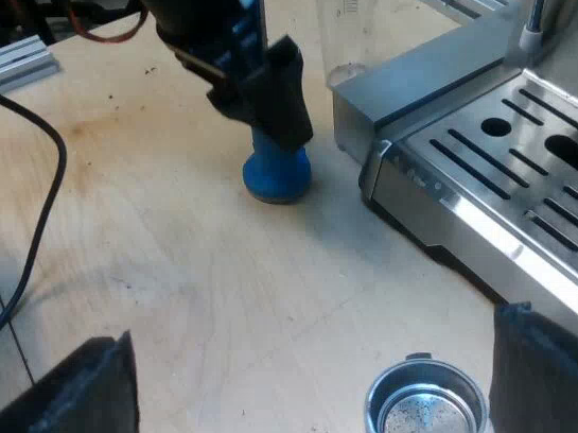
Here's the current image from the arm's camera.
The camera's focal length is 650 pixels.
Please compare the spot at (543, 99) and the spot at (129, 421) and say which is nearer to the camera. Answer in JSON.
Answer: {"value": "spot at (129, 421)"}
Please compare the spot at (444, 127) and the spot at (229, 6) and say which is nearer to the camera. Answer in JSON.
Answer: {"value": "spot at (229, 6)"}
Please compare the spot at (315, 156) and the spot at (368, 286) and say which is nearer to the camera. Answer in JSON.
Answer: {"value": "spot at (368, 286)"}
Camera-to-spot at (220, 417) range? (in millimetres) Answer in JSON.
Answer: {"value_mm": 361}
